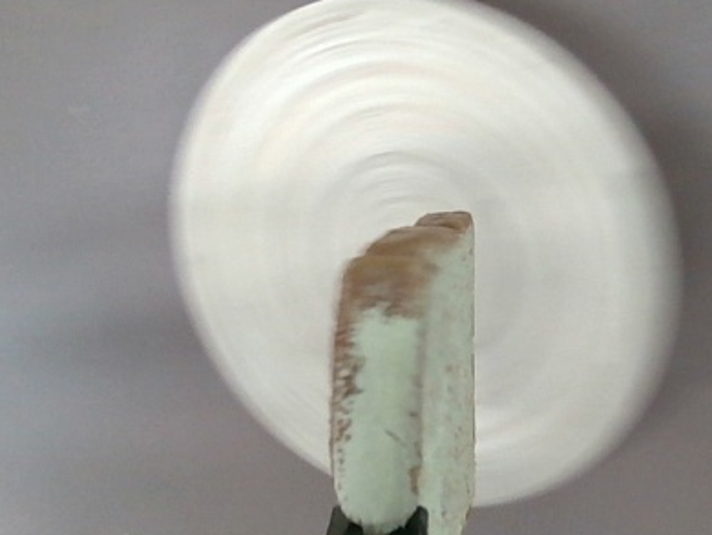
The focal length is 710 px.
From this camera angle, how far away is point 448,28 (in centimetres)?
35.8

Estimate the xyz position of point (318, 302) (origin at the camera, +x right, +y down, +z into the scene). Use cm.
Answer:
(-2.3, 2.3, 45.9)

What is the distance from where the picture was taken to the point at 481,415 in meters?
0.422

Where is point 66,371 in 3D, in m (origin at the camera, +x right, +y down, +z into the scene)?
(-0.255, 0.093, 0.650)

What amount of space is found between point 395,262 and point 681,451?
312 millimetres

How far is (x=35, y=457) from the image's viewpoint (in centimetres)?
71.4

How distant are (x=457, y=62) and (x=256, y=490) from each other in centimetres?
38.0

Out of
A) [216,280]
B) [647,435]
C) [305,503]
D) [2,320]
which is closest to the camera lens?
[647,435]

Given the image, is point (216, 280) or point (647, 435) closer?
point (647, 435)

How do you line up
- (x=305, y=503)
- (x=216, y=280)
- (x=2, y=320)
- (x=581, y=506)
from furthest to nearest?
(x=2, y=320), (x=305, y=503), (x=216, y=280), (x=581, y=506)

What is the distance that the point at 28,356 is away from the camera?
67.1 cm

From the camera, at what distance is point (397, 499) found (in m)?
0.146

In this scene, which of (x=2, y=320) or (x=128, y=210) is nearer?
(x=128, y=210)

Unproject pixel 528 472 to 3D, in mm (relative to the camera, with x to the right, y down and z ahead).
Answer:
(102, 121, 406)

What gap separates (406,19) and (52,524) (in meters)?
0.632

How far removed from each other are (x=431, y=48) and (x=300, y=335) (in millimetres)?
205

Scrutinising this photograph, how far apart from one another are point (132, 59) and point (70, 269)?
19.4 centimetres

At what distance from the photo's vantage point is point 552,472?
396mm

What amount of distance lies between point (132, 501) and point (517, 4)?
1.777ft

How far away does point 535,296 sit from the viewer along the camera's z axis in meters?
0.369

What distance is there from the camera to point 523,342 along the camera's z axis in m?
0.387

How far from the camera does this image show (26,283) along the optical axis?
64.1 centimetres

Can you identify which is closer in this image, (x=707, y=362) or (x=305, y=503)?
(x=707, y=362)
